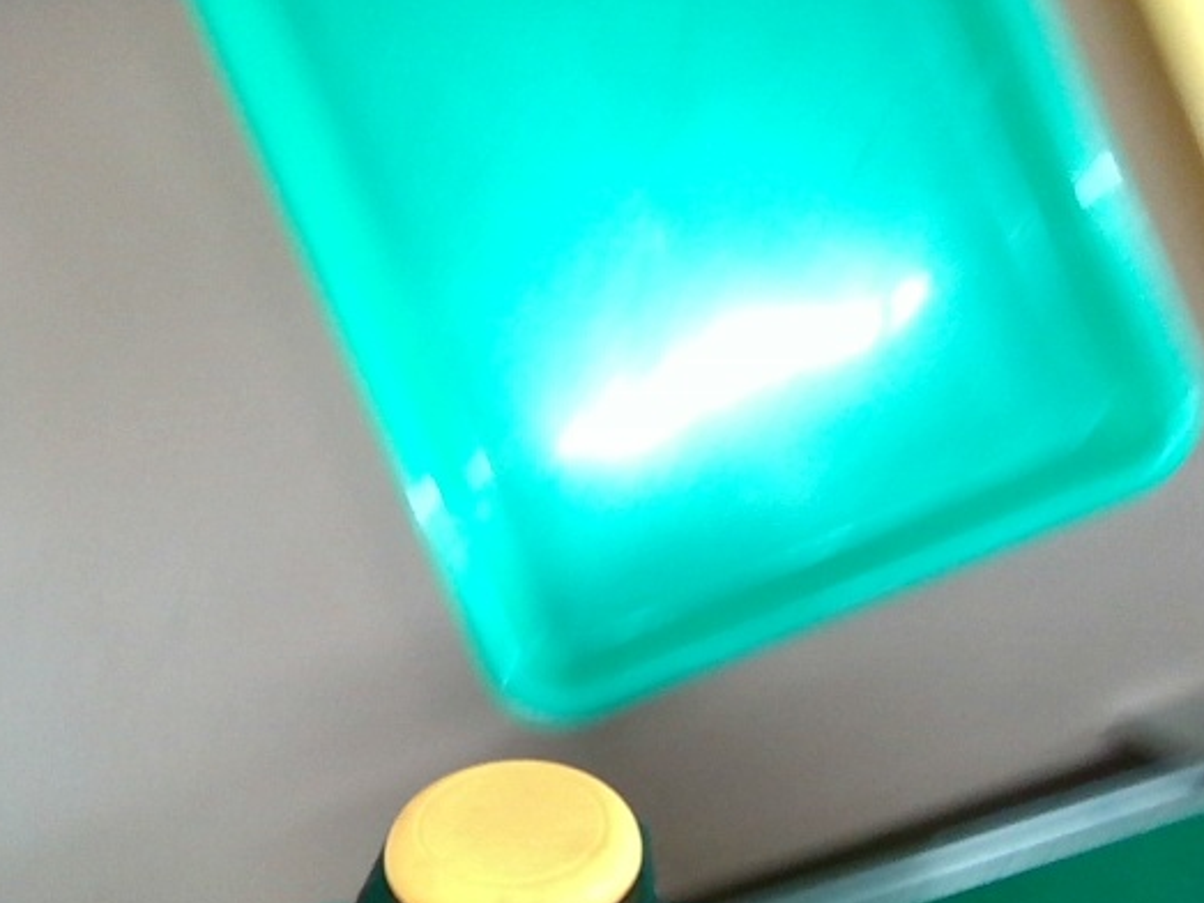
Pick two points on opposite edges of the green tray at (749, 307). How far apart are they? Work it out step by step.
Actual size ~ 25.3 cm
Opposite edges: (358, 370), (1076, 74)
Apparent size = sqrt((1076 - 358)**2 + (370 - 74)**2) = 777 px
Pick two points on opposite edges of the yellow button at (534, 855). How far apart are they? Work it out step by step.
Actual size ~ 3.8 cm
Opposite edges: (385, 855), (641, 855)
Apparent size = 641 - 385 = 256 px
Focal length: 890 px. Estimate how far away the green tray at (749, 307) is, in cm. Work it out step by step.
Distance = focal length * actual size / apparent size = 890 * 25.3 / 777 = 29.0 cm
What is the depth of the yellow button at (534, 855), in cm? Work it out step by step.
Distance = focal length * actual size / apparent size = 890 * 3.8 / 256 = 13.2 cm
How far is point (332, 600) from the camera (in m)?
0.343
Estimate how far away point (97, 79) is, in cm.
33.9
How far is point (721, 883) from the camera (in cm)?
33.2
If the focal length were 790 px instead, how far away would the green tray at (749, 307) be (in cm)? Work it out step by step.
Distance = focal length * actual size / apparent size = 790 * 25.3 / 777 = 25.7 cm
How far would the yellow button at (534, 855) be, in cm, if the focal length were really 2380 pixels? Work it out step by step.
Distance = focal length * actual size / apparent size = 2380 * 3.8 / 256 = 35.3 cm
